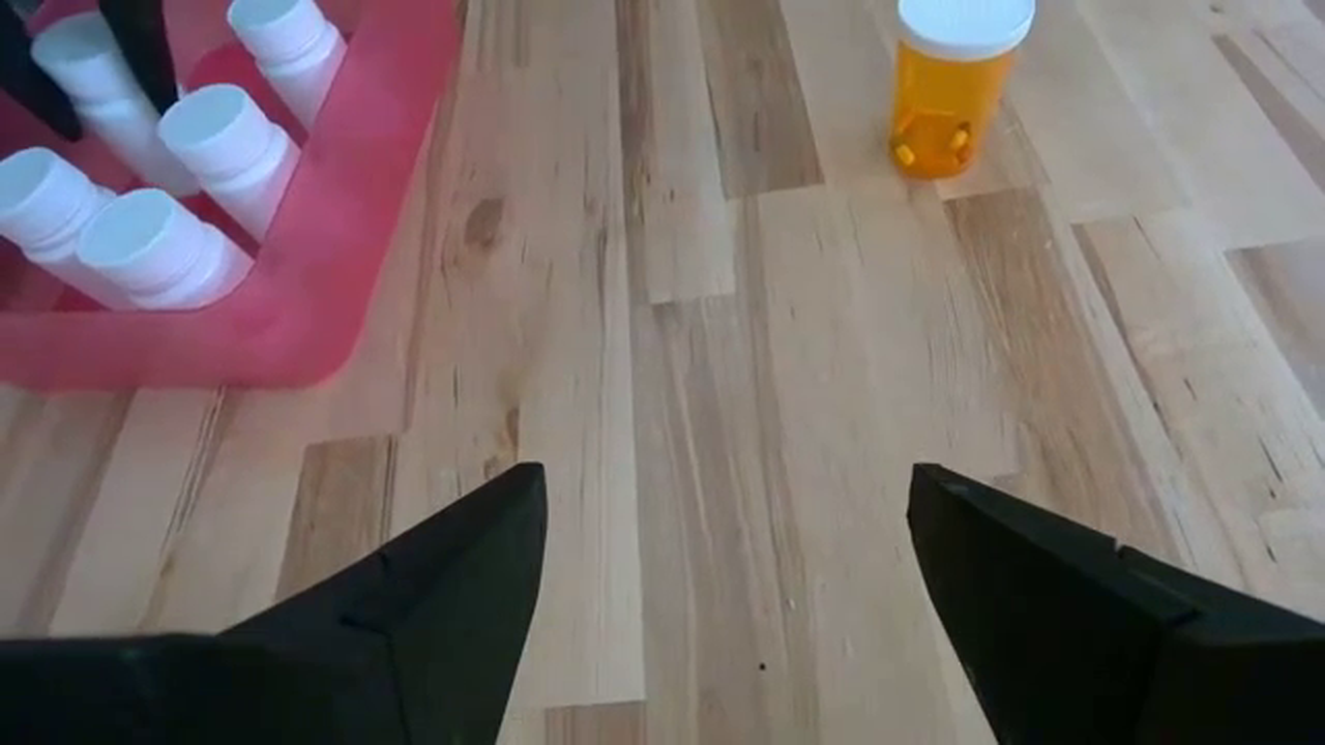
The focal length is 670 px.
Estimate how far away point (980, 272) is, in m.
0.257
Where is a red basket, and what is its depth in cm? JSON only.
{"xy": [270, 340], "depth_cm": 24.8}
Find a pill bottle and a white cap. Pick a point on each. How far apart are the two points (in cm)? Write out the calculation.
Pill bottle: pixel (158, 251), depth: about 23.1 cm
White cap: pixel (967, 32), depth: about 22.8 cm
Offset across the image: about 29.0 cm
Depth offset = 23.1 - 22.8 = 0.3 cm
Total distance = sqrt(offset across the image^2 + depth offset^2) = sqrt(29.0^2 + 0.3^2) = 29.0 cm
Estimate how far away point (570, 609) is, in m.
0.220
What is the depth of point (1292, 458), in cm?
20.7
